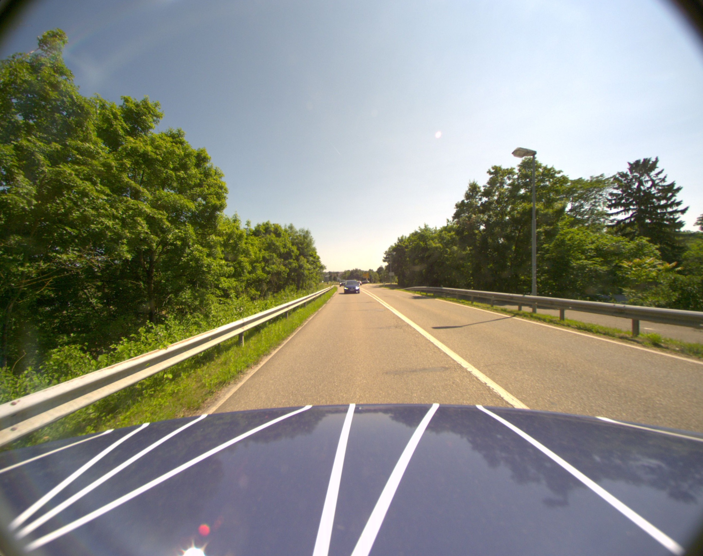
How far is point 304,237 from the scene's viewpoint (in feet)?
110

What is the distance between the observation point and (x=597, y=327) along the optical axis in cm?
869

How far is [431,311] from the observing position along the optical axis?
11.6m

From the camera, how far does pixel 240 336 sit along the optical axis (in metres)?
5.59

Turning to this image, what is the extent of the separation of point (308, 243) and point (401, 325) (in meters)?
26.9

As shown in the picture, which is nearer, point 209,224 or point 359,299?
point 209,224

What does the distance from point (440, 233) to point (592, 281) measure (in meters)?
20.4

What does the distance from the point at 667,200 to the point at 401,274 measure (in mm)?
44935

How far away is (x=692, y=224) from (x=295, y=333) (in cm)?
6987

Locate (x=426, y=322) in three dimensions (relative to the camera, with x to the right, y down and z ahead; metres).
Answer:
(2.72, 1.52, 9.11)

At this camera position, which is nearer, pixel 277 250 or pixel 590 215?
pixel 277 250

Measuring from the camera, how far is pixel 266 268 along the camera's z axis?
23.7 meters

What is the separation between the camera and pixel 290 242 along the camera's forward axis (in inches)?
1352

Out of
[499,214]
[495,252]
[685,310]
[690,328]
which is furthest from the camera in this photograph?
[499,214]

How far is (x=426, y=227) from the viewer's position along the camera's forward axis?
1511 inches

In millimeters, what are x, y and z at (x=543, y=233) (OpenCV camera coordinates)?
(12469, -3072, 16157)

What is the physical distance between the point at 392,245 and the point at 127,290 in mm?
56829

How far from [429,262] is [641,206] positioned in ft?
127

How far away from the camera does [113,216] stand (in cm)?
554

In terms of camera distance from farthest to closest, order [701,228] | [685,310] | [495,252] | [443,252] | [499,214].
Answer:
[701,228] > [443,252] > [499,214] > [495,252] > [685,310]

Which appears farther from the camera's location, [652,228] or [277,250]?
[652,228]

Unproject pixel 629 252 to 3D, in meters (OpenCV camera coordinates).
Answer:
(16.13, -1.62, 14.42)

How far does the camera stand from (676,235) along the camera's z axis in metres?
38.6
